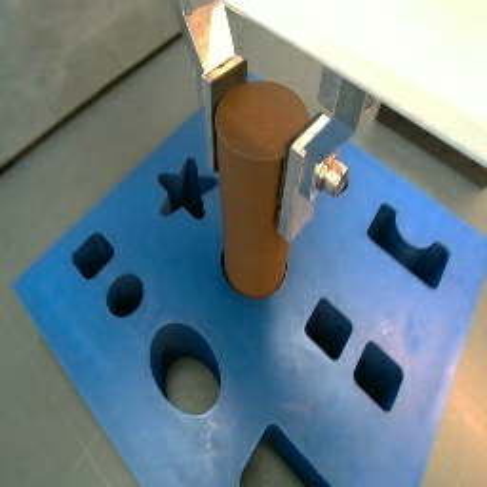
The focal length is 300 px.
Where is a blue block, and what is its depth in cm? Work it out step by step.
Location: (349, 368)
Endpoints: (28, 269), (457, 356)
Size in the image = sqrt((457 - 28)^2 + (356 - 269)^2) = 438 px
Real size: about 26.7 cm
Distance = focal length * real size / size in the image = 300 * 26.7 / 438 = 18.3 cm
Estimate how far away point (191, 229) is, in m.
0.206
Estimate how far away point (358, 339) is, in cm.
17.6
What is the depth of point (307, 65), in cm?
37.5
